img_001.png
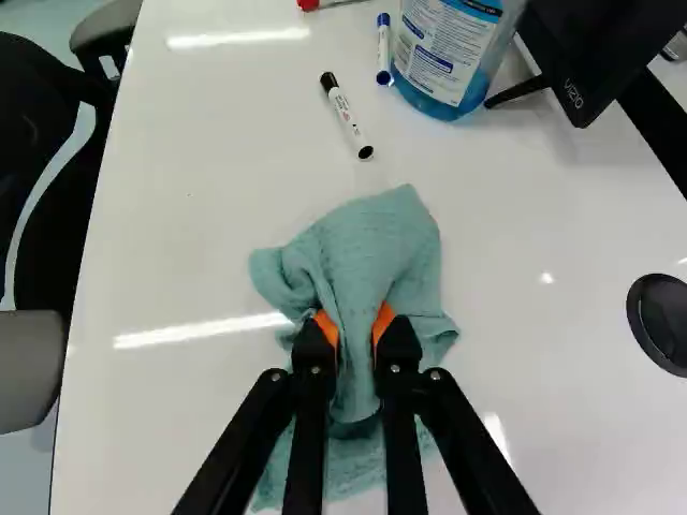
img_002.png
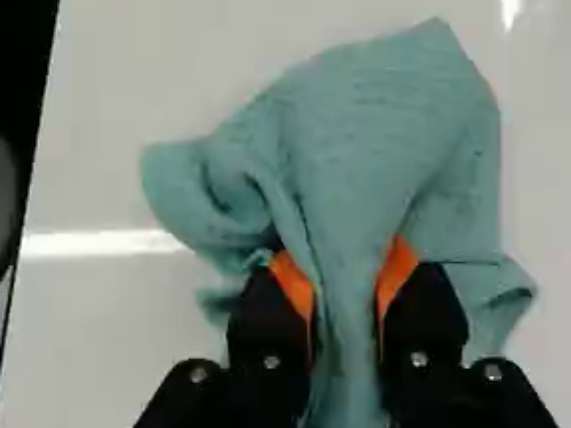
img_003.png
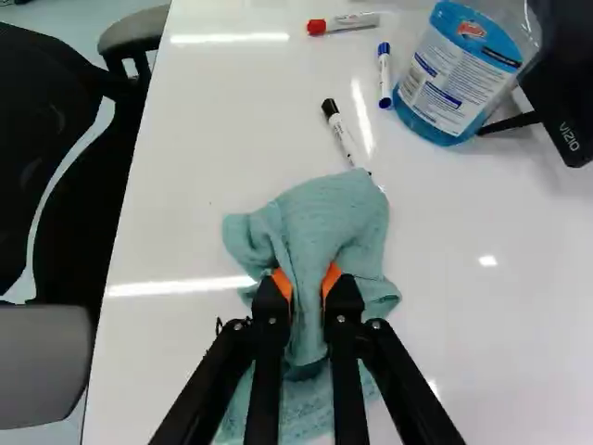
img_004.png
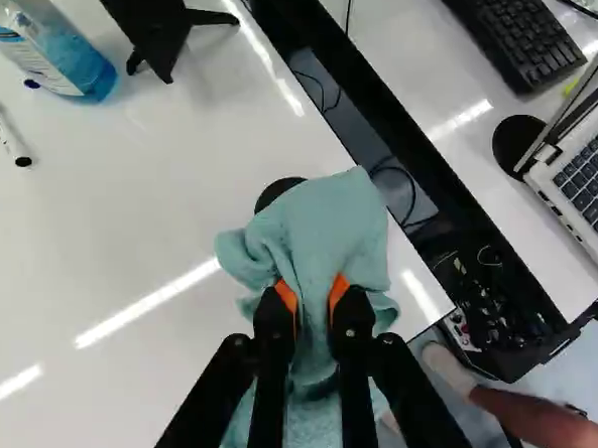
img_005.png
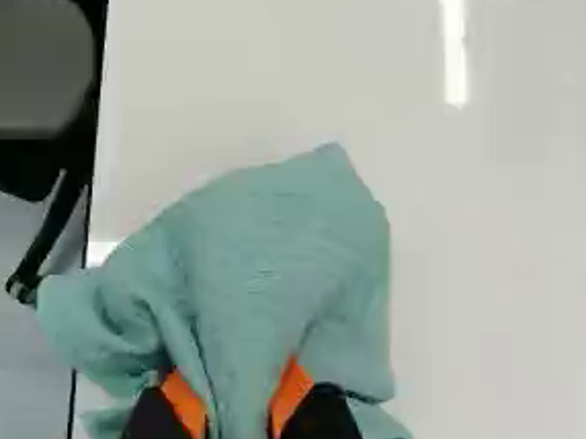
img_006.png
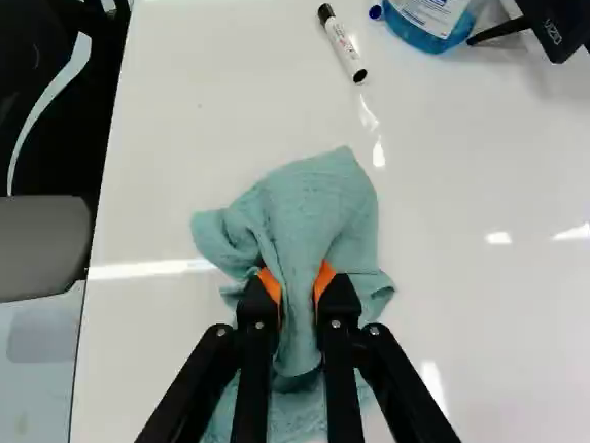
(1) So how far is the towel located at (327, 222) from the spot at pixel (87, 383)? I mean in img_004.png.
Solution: 0.32 m
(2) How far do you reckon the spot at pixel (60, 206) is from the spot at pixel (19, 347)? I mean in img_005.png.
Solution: 0.33 m
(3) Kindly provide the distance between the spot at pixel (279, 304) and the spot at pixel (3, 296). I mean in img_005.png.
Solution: 1.02 m
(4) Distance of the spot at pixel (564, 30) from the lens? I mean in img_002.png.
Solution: 0.23 m
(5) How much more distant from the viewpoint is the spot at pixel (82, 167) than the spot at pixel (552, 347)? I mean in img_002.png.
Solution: 0.04 m
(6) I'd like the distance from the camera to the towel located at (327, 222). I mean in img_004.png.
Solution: 0.14 m
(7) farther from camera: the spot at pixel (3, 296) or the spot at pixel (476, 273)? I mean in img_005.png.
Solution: the spot at pixel (3, 296)
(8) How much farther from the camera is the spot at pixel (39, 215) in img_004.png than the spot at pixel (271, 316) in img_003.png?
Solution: 0.17 m
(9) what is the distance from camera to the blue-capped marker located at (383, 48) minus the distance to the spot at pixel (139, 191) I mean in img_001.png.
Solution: 0.06 m
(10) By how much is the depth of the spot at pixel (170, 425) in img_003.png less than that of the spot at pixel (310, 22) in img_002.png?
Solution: 0.16 m
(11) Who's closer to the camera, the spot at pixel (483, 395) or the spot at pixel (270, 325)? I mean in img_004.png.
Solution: the spot at pixel (270, 325)
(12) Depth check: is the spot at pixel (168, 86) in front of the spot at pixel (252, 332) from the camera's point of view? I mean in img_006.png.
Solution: no
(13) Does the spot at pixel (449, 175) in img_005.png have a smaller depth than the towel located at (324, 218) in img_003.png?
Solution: no
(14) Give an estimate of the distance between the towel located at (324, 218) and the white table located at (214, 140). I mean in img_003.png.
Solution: 0.20 m
